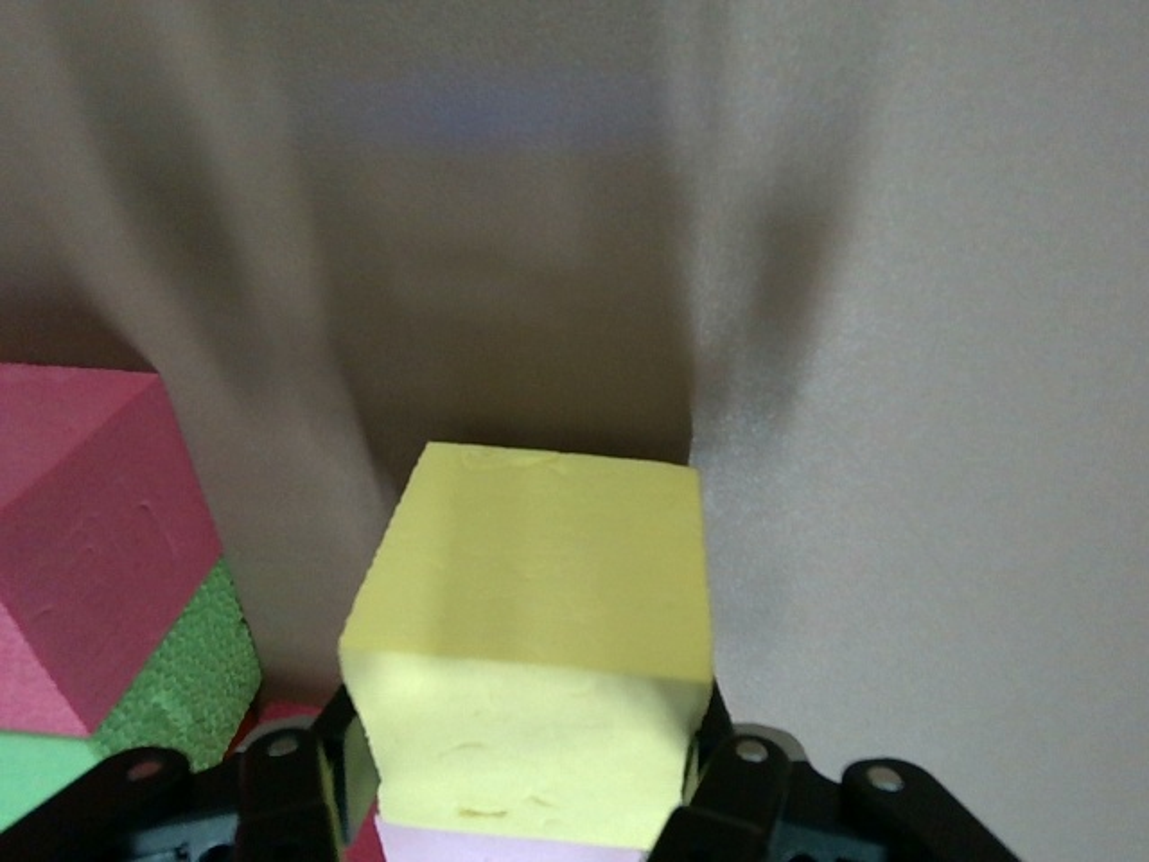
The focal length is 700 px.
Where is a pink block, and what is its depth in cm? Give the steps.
Pixel: (110, 543)
Edge pixels: (111, 372), (111, 710)
Apparent span = 710 - 372 = 338 px
Real span: about 7.9 cm
Depth = focal length * real span / apparent span = 700 * 7.9 / 338 = 16.4 cm
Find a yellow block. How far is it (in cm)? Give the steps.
Pixel: (525, 645)
Edge pixels: (347, 625), (710, 661)
Apparent span = sqrt((710 - 347)^2 + (661 - 625)^2) = 365 px
Real span: about 6.1 cm
Depth = focal length * real span / apparent span = 700 * 6.1 / 365 = 11.7 cm
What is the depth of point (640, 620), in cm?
12.0
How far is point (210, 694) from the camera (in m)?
0.204
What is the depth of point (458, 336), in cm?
15.3
